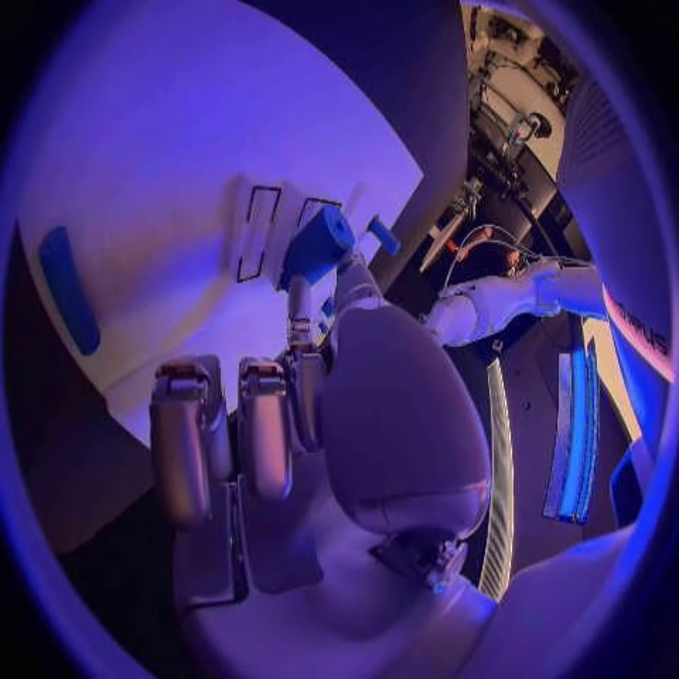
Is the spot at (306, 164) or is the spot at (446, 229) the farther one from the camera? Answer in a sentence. The spot at (446, 229) is deeper.
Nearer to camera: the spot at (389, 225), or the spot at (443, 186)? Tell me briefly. The spot at (389, 225), it seems.
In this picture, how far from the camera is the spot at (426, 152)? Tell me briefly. Estimated at 200 mm.
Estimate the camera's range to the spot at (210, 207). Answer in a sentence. It's about 80 mm away.
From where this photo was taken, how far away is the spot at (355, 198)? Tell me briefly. Close to 172 mm.
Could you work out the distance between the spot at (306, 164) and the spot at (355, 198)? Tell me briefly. About 79 mm apart.
